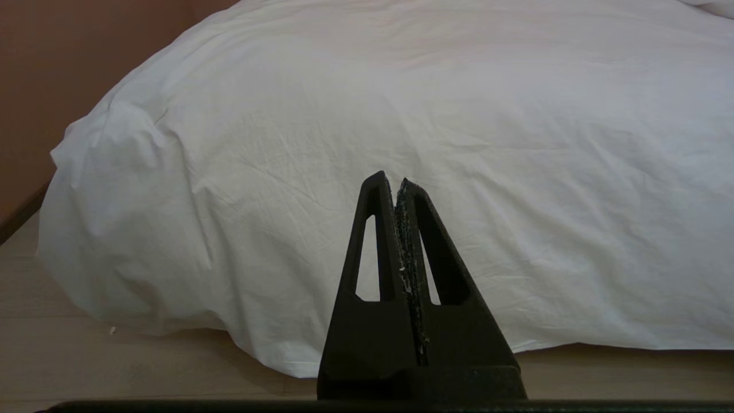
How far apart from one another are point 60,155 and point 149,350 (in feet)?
1.647

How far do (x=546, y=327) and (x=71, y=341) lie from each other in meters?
0.988

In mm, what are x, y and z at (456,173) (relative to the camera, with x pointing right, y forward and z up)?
(116, 494, 45)

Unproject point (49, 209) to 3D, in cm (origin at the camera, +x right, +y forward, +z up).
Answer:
(-46.3, 53.9, -0.3)

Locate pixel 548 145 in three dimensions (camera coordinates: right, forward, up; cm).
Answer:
(24.2, 50.0, 8.2)

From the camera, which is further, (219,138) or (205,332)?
(205,332)

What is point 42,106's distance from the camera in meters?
1.215

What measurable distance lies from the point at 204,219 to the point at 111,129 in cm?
16.8

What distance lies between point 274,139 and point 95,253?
1.075ft

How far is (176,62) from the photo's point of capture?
1.751 feet

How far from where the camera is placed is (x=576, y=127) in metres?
0.498

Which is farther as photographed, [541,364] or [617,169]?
[541,364]

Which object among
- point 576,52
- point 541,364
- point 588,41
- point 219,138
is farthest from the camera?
point 541,364

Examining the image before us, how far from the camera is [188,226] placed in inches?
20.33

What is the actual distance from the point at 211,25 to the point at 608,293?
0.777 meters

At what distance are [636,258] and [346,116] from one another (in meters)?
0.470

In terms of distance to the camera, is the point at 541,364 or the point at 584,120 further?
the point at 541,364

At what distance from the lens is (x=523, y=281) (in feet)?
1.784

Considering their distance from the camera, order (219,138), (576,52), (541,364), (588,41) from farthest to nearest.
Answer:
(541,364), (588,41), (576,52), (219,138)

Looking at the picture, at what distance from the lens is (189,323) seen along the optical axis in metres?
0.621

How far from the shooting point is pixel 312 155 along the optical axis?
49.2 cm

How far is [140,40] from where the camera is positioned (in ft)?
5.809

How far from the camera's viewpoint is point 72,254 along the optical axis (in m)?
0.574
